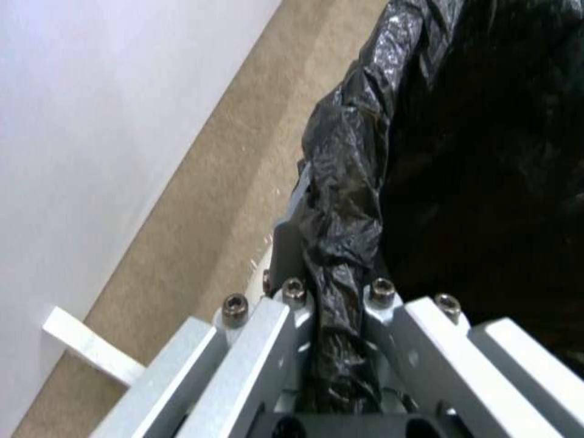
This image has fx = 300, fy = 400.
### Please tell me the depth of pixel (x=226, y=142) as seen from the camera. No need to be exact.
About 0.66 meters from the camera.

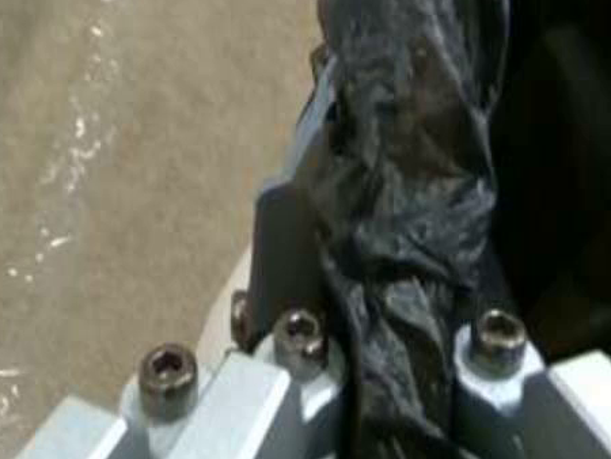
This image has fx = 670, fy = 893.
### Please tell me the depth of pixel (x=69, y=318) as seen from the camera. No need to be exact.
About 0.53 meters from the camera.

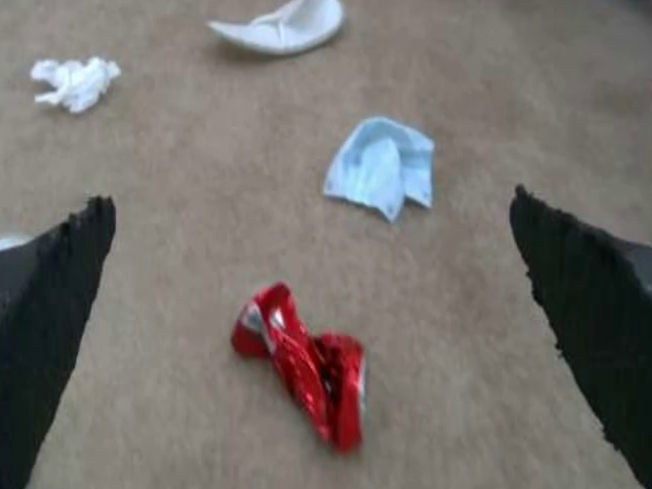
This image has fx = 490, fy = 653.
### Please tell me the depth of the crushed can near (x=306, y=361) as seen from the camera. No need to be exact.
About 0.37 meters from the camera.

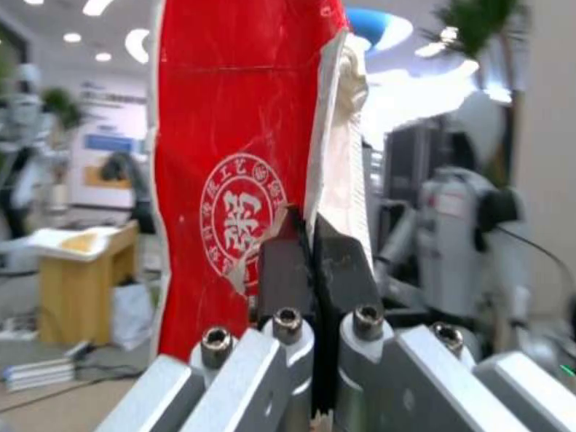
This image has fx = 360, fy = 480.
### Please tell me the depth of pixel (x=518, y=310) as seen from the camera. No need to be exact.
About 1.03 meters from the camera.

